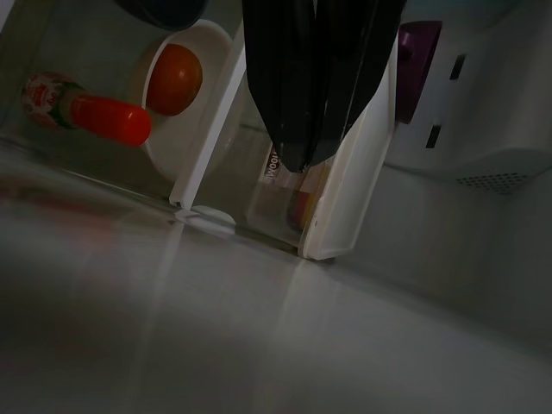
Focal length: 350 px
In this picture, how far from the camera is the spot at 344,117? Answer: roughly 3.0 in
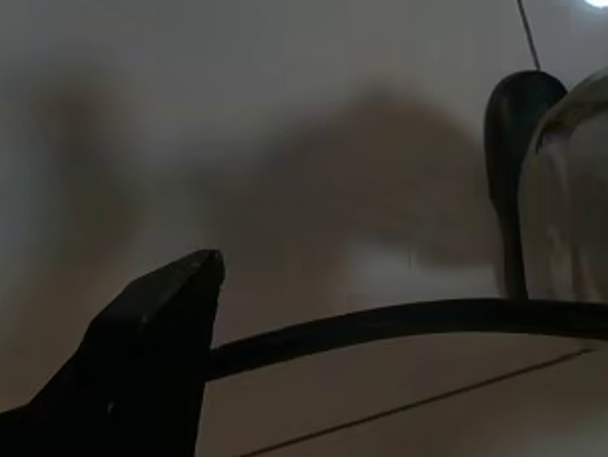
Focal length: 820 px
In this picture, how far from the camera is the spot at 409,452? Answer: roughly 25.7 in
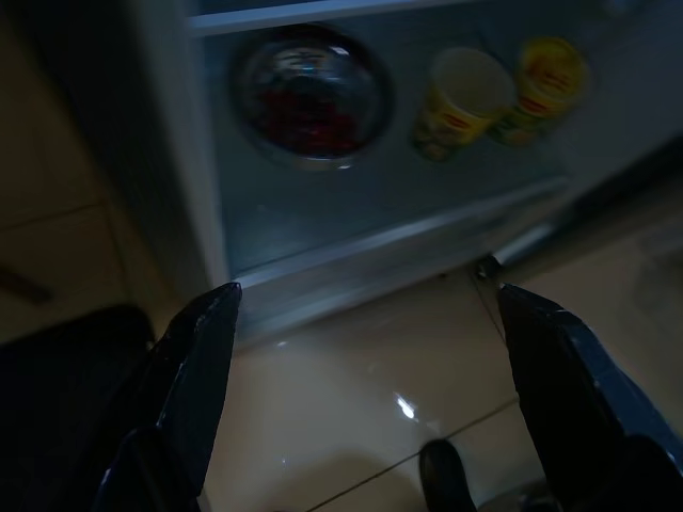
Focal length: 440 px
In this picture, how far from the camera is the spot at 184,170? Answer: roughly 6.0 in
